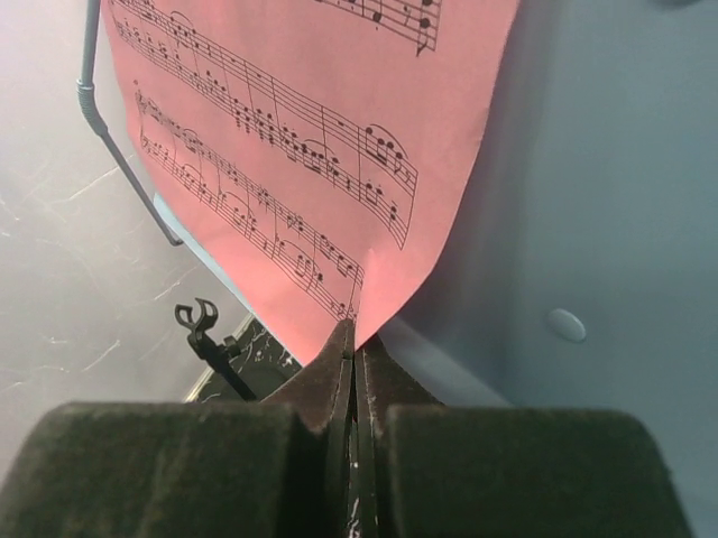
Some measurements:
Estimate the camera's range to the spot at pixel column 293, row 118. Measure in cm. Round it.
12cm
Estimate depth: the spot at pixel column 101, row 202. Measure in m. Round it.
0.55m
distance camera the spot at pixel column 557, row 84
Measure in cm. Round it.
6cm
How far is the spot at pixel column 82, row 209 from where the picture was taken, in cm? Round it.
53cm
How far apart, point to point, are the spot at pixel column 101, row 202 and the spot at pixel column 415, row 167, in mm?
563mm
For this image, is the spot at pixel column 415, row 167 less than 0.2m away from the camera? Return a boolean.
true
